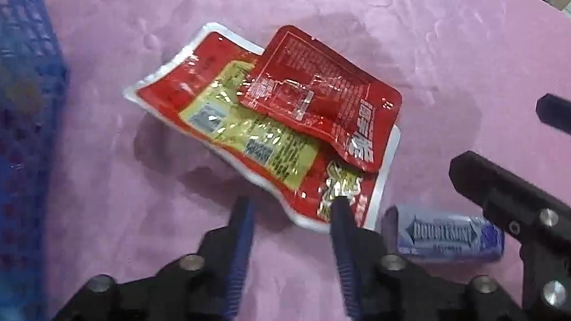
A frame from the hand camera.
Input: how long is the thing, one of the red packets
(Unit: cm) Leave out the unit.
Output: 8.5
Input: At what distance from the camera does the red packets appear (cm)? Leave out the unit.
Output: 16.0
